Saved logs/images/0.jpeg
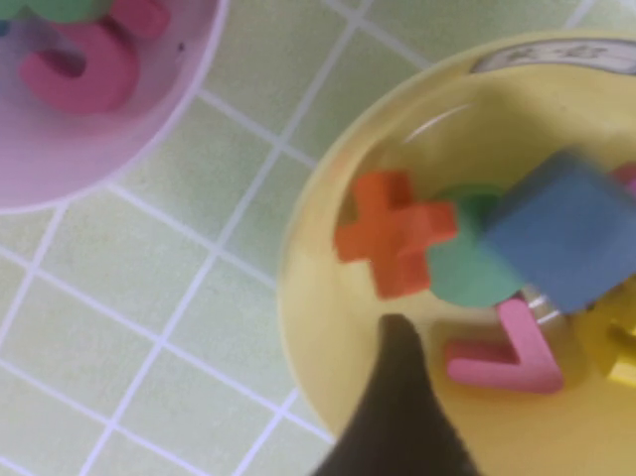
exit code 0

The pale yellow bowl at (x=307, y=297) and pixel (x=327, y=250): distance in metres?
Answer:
0.018 m
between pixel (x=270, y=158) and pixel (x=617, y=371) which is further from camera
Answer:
pixel (x=270, y=158)
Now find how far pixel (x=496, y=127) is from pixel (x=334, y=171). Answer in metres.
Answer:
0.052 m
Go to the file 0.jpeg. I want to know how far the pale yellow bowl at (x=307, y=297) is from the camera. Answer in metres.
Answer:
0.165 m
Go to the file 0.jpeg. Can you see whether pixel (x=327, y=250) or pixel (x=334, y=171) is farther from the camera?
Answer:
pixel (x=327, y=250)
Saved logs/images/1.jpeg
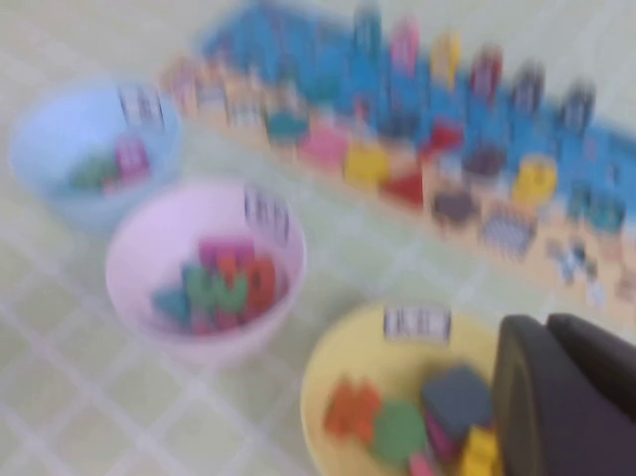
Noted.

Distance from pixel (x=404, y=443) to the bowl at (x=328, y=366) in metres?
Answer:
0.058 m
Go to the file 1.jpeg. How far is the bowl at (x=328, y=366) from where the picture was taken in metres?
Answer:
0.342 m
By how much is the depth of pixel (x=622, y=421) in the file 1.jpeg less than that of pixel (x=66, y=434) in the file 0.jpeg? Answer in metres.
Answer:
0.152 m
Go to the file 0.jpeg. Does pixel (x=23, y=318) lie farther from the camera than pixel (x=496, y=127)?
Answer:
yes
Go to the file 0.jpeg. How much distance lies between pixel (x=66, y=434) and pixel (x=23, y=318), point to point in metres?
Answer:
0.049 m
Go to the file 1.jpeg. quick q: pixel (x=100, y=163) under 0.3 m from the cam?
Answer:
no
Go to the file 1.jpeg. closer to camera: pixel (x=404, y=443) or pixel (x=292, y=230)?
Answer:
pixel (x=404, y=443)
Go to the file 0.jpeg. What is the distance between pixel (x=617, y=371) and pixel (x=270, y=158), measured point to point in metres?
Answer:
0.112 m
